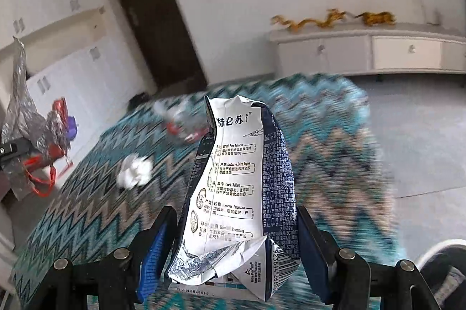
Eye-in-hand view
Jaw opening for the white printed packet? In cm, please. Leave out the unit. -> 5.5
Depth reading at the white printed packet? In cm, please. Leave out the unit. -> 8.9
